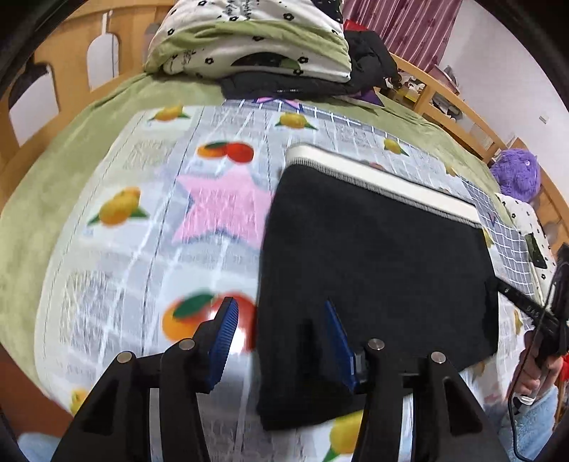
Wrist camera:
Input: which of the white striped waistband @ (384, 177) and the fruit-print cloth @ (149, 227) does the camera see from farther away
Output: white striped waistband
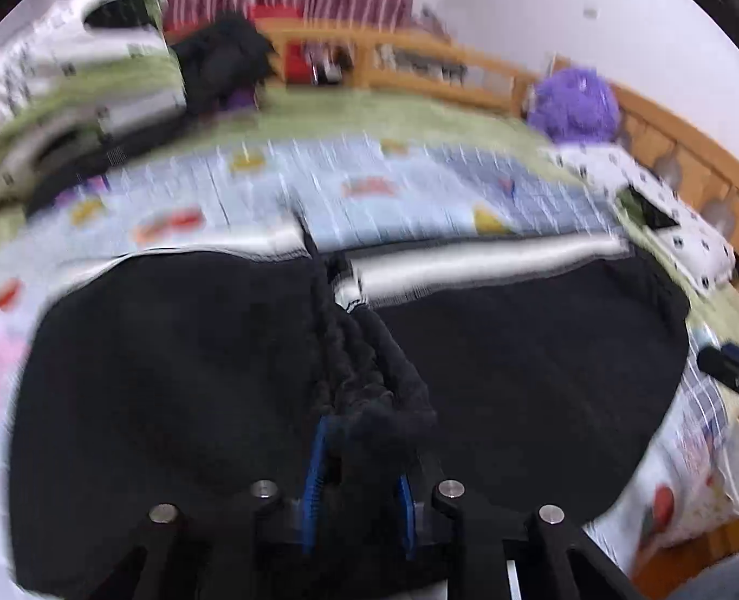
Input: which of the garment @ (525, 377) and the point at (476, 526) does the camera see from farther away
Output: garment @ (525, 377)
